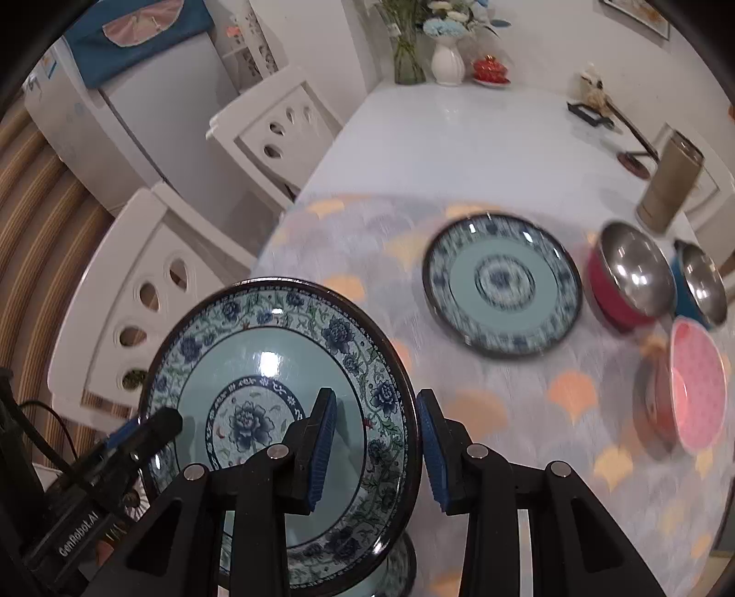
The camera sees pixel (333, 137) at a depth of 60.0 cm.
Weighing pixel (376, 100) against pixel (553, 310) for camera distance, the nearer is pixel (553, 310).
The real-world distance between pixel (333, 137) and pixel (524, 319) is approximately 63.9 cm.
